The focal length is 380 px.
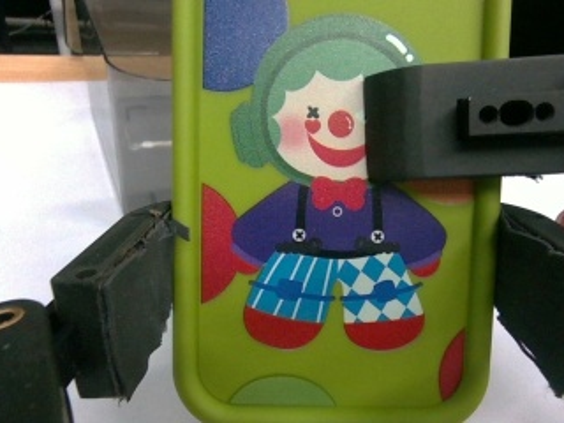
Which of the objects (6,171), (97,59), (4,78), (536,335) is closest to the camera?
(536,335)

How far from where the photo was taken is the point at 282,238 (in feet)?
0.280

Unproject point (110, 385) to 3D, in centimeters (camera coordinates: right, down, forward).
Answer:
(-2.9, 2.9, 6.5)

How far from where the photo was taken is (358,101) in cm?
8.3

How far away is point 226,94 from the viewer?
0.085m

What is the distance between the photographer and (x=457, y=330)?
0.280ft

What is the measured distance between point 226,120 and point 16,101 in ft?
0.976

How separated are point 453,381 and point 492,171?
48 mm

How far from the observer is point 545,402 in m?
0.201

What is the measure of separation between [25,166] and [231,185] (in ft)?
0.753

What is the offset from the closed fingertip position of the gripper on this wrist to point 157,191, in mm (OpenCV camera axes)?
(-81, -19, 99)

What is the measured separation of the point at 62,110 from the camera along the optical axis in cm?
30.4

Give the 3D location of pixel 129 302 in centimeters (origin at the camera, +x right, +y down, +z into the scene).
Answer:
(-2.7, 1.6, 6.7)

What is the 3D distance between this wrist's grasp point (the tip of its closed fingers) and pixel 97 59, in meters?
0.157

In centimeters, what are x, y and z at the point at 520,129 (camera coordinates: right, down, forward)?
(4.7, -1.6, 7.3)

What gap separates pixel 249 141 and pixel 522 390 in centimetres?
21.6

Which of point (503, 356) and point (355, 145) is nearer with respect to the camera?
point (355, 145)

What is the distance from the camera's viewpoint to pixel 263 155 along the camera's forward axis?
0.085m

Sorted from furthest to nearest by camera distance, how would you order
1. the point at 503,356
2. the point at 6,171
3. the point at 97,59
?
the point at 6,171, the point at 503,356, the point at 97,59

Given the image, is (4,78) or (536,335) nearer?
(536,335)

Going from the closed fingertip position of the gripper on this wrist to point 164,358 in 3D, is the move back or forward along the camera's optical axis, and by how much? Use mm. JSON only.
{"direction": "forward", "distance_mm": 67}

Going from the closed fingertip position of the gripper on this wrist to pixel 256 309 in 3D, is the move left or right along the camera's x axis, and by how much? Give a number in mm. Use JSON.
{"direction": "left", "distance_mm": 19}

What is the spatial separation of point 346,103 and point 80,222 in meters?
0.199

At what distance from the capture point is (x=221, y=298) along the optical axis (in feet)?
0.285

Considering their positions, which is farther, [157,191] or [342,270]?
[157,191]

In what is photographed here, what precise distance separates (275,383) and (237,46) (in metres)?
0.076

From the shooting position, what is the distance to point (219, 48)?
3.33 inches
